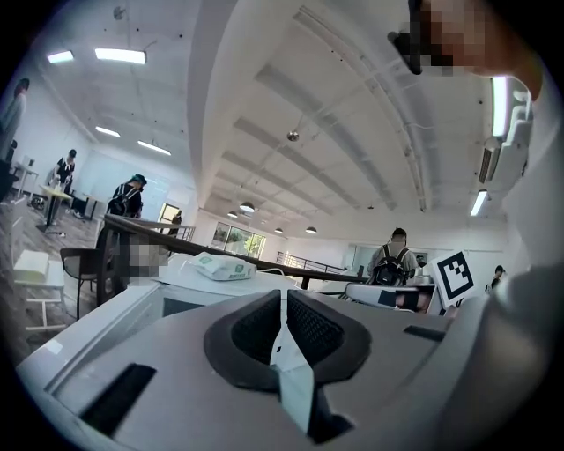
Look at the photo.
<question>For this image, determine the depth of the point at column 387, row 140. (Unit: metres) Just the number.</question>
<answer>2.052</answer>
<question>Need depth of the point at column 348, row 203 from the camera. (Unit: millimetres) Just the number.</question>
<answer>4994</answer>
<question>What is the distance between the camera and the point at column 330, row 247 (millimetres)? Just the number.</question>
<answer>6303</answer>
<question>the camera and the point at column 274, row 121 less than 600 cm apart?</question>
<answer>yes</answer>
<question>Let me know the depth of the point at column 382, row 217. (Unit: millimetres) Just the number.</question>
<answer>4606</answer>
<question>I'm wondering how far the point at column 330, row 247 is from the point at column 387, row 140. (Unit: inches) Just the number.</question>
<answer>202.2</answer>
